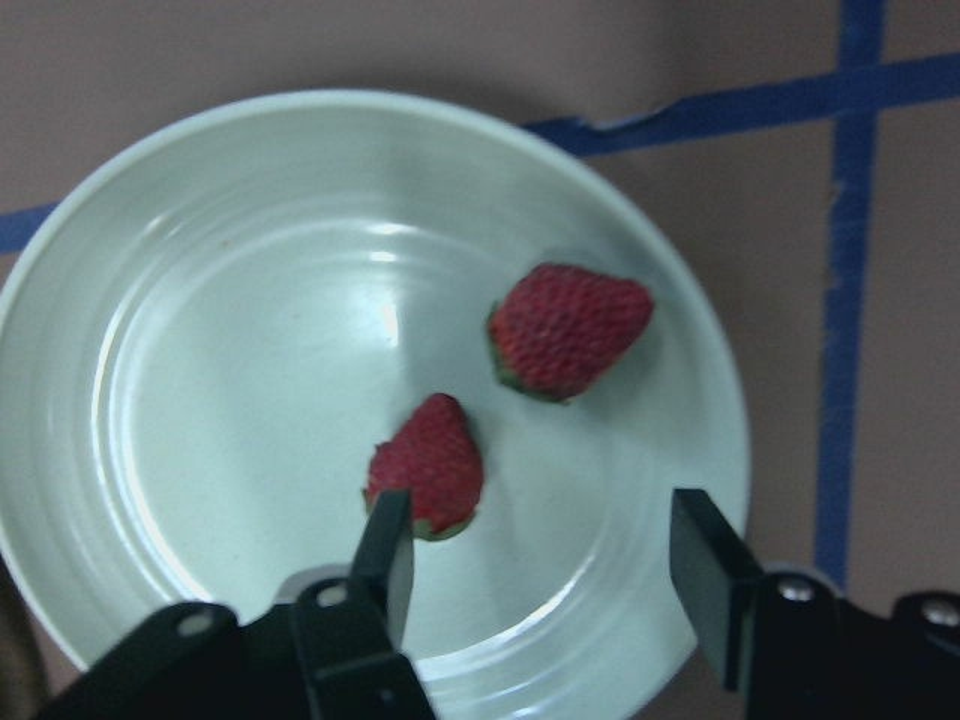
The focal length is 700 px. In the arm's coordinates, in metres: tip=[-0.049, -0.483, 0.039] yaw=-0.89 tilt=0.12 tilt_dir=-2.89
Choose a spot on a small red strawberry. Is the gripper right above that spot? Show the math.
Small red strawberry: at (431, 458)
Where the gripper would land: (543, 458)
Offset right in the image ≈ -0.027 m
Offset up in the image ≈ 0.010 m
Image right, in the arm's axes = (cos(yaw), sin(yaw)) = (cos(-0.89), sin(-0.89)) = (0.629, -0.777)
Image up, in the arm's axes = (-sin(yaw), cos(yaw)) = (0.777, 0.629)
Move = offset right * image right + offset up * image up = -0.027 * (0.629, -0.777) + 0.010 * (0.777, 0.629) = (-0.009, 0.027) m
New position = tip + move = (-0.049, -0.483) + (-0.009, 0.027) = (-0.058, -0.456) m
Length of the move = sqrt((-0.009)^2 + 0.027^2) = 0.028 m
Lined up (within 0.02 m)? 0.028 >= 0.02, so no
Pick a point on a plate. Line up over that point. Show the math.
Plate: at (231, 314)
Where the gripper would land: (543, 458)
Offset right in the image ≈ -0.080 m
Offset up in the image ≈ 0.041 m
Image right, in the arm's axes = (cos(yaw), sin(yaw)) = (cos(-0.89), sin(-0.89)) = (0.629, -0.777)
Image up, in the arm's axes = (-sin(yaw), cos(yaw)) = (0.777, 0.629)
Move = offset right * image right + offset up * image up = -0.080 * (0.629, -0.777) + 0.041 * (0.777, 0.629) = (-0.018, 0.088) m
New position = tip + move = (-0.049, -0.483) + (-0.018, 0.088) = (-0.067, -0.395) m
Length of the move = sqrt((-0.018)^2 + 0.088^2) = 0.090 m
Already lined up (within 0.02 m)? 0.090 >= 0.02, so no
